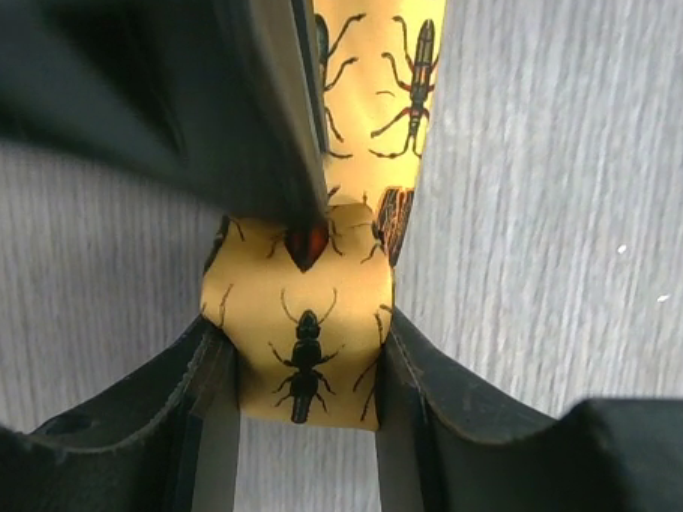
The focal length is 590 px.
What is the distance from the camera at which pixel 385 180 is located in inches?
4.94

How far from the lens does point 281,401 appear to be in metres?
0.13

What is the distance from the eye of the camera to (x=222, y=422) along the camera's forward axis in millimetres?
108

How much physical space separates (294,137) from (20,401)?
119 mm

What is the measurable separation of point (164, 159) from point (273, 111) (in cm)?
2.8

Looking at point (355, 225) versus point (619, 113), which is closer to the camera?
point (355, 225)

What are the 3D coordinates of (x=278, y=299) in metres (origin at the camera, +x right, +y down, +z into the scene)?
(-0.013, 0.009, 0.118)

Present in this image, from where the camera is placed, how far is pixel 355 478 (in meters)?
0.17

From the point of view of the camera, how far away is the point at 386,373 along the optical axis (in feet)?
0.36

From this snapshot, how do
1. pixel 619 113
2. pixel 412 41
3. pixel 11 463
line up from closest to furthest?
pixel 11 463 → pixel 412 41 → pixel 619 113

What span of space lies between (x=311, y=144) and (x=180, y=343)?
0.04 m

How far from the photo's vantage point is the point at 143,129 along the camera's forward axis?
86 mm

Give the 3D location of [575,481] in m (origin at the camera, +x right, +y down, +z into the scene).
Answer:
(0.016, 0.016, 0.042)

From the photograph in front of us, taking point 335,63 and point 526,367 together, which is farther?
point 526,367

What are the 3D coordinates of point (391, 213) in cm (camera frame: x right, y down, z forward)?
(1.0, -0.9, 12.6)

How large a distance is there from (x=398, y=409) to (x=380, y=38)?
2.78 inches

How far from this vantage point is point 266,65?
0.07m

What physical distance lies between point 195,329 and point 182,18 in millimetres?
71

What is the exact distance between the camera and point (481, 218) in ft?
0.49

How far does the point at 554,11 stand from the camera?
0.14m

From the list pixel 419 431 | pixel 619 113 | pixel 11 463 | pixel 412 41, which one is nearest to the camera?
pixel 11 463

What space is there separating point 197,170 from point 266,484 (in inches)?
4.07
